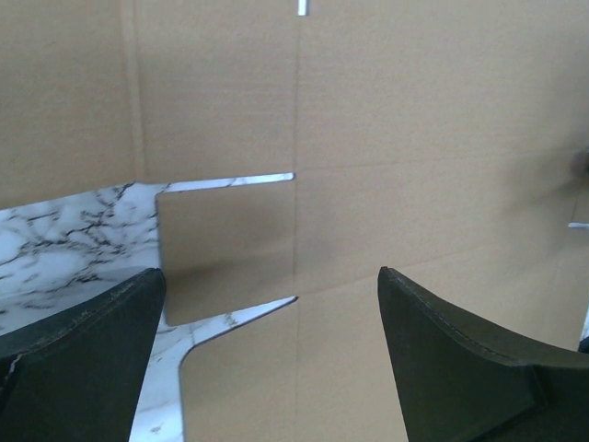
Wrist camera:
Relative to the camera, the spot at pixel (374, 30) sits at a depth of 17.1 cm.
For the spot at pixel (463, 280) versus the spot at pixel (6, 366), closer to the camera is the spot at pixel (6, 366).
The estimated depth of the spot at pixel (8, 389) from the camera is 6.5 cm.
